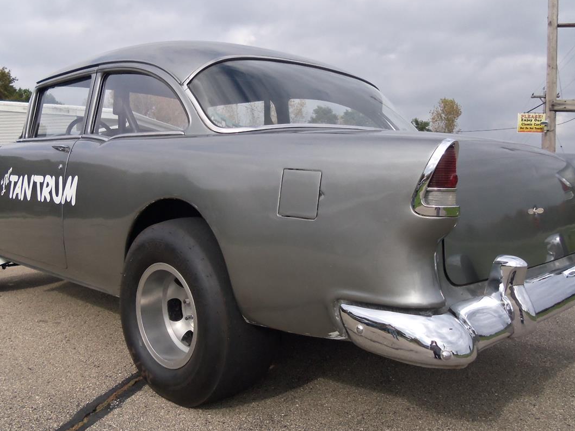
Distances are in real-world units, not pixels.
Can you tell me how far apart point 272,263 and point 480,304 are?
786mm

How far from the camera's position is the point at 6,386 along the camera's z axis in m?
2.67

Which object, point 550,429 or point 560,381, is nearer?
point 550,429

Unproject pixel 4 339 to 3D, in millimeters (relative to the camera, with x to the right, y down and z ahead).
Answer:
(-1864, 821, 3366)

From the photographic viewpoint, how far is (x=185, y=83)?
2.70 m

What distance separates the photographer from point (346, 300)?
6.12 feet

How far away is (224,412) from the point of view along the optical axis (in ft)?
7.70

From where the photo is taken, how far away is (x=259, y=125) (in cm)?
252

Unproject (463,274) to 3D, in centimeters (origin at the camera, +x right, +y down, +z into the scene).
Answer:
(70, 24, 206)

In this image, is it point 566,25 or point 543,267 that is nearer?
point 543,267

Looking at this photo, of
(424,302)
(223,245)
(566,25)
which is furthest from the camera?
(566,25)

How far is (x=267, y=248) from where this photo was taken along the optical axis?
79.5 inches

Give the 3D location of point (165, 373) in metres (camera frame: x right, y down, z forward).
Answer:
(-0.57, 0.74, 2.41)

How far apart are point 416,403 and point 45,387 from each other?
1870 mm

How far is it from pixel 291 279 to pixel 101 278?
1.46 meters

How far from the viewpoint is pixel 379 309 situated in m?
1.79

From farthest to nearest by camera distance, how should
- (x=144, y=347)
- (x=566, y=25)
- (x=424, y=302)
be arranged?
(x=566, y=25) → (x=144, y=347) → (x=424, y=302)

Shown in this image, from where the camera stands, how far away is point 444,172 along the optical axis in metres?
1.78

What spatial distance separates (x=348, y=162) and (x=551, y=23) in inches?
404

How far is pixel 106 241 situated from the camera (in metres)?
2.81

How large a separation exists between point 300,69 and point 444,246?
159 centimetres

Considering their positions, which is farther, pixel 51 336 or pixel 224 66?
pixel 51 336

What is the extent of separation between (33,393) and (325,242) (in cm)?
177
